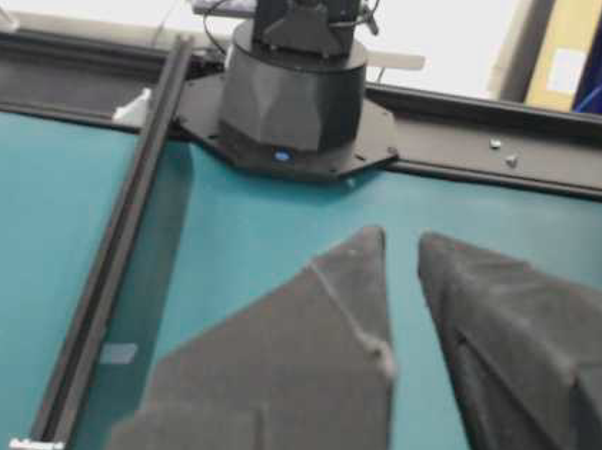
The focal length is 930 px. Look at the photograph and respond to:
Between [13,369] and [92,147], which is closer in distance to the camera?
[13,369]

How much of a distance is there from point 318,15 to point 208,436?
737mm

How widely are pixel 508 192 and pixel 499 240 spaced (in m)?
0.092

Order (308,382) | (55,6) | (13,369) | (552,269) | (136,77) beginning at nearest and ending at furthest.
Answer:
(308,382) < (13,369) < (552,269) < (136,77) < (55,6)

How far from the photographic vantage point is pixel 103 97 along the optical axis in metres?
0.884

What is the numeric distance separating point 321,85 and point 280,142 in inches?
2.52

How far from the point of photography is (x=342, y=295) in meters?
0.090

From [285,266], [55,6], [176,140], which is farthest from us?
[55,6]

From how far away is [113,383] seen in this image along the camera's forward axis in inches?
21.66

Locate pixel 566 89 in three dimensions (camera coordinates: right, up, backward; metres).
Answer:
(0.782, 0.399, -2.718)

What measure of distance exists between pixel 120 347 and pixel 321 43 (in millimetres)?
340

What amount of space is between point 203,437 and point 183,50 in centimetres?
88.2

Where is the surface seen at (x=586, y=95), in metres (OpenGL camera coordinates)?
(0.958, 0.436, -3.097)

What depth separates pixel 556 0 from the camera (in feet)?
8.705

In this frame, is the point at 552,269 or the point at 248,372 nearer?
the point at 248,372

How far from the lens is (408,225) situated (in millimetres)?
766

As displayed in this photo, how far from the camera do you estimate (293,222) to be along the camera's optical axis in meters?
0.741

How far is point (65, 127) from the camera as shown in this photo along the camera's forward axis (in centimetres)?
81.0

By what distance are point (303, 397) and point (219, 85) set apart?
861 millimetres

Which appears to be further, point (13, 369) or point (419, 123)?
point (419, 123)

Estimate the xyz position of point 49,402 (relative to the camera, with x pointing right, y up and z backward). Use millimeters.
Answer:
(-129, -91, -477)

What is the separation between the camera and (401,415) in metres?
0.567

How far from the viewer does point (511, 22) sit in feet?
8.964
